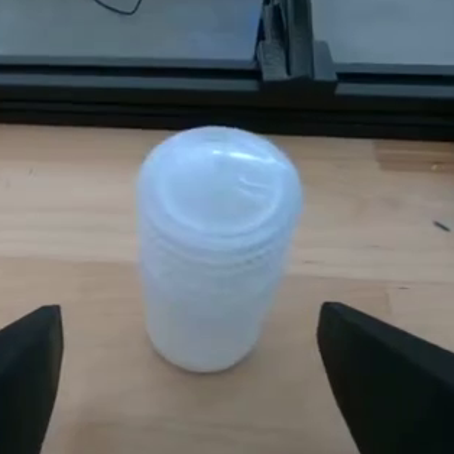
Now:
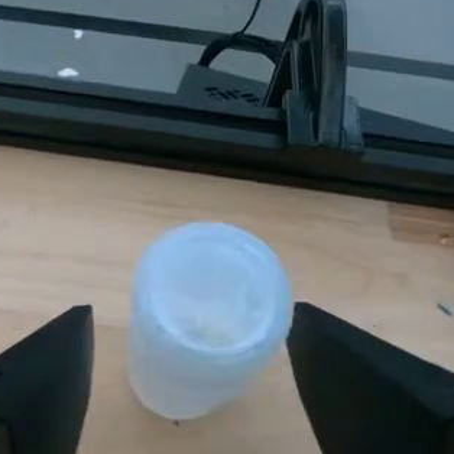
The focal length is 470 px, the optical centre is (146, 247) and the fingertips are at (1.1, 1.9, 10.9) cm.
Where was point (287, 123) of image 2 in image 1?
[261, 68]
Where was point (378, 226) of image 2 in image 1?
[366, 160]
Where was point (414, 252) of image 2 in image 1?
[405, 179]
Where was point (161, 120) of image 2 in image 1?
[144, 78]
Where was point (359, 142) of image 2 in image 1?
[331, 75]
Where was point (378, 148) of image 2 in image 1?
[353, 82]
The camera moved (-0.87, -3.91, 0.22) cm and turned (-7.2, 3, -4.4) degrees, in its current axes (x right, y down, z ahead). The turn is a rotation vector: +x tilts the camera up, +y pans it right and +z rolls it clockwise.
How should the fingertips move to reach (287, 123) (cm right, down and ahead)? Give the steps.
Match in image 1: (261, 68)
Lens distortion: small
Without the rotation = (261, 68) rotated by (7.2, -3, 4.4) degrees = (257, 9)
Parallax in y = 9 − 123 = -114 px
Pixels from centre = 9 − 247 = -238 px
Depth = (focal length × move down − pixels from centre × move ahead) / parallax = (470 × (-3.91) − (-238) × 0.22) / (-114) = (-1837.7 − (-52.36)) / (-114) = -1785.34 / (-114) = 15.7 cm
Right of the camera = (x − centre x) × depth / focal length = (287 − 146) × 15.7 / 470 = 4.7 cm
Down from the camera = (y − centre y) × depth / focal length = (123 − 247) × 15.7 / 470 = -4.1 cm
From the fingertips = (right, down, depth) − fingertips = (4.7, -4.1, 15.7) − (1.1, 1.9, 10.9) = (3.6, -6.0, 4.8) cm
Between the fingers? no
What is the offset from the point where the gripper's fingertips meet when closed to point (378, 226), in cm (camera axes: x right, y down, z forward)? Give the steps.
Match in image 1: (366, 160)
Lens distortion: small
Without the rotation = (366, 160) rotated by (7.2, -3, 4.4) degrees = (351, 117)
Parallax in y = 117 − 226 = -109 px
Pixels from centre = 117 − 247 = -130 px
Depth = (focal length × move down − pixels from centre × move ahead) / parallax = (470 × (-3.91) − (-130) × 0.22) / (-109) = (-1837.7 − (-28.6)) / (-109) = -1809.1 / (-109) = 16.6 cm
Right of the camera = (x − centre x) × depth / focal length = (378 − 146) × 16.6 / 470 = 8.2 cm
Down from the camera = (y − centre y) × depth / focal length = (226 − 247) × 16.6 / 470 = -0.7 cm
From the fingertips = (right, down, depth) − fingertips = (8.2, -0.7, 16.6) − (1.1, 1.9, 10.9) = (7.1, -2.6, 5.7) cm
Between the fingers? no
